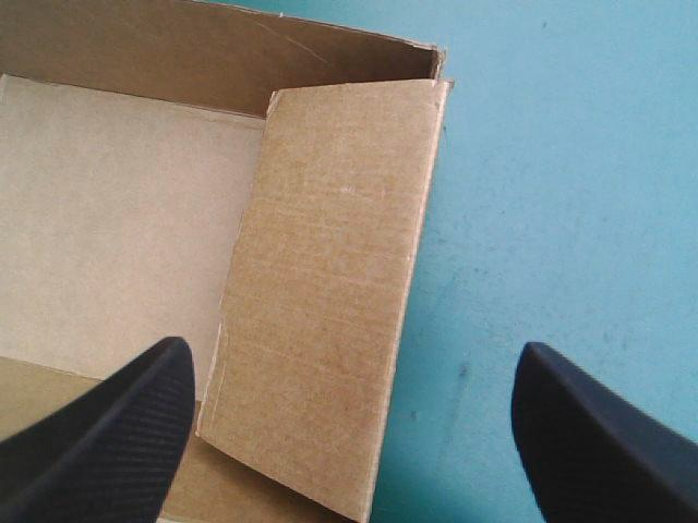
3D dist point (129,371) to point (99,209) (meters): 0.270
3D dist point (562,157) to point (466,219) (meters): 0.068
3D dist point (87,355) to point (489,324) (meters): 0.241
point (129,371) distance to camera (meters): 0.101
depth to point (466,219) (meters): 0.323
point (562,157) distance from lens (meters): 0.322
point (26,294) depth estimate (meters): 0.338
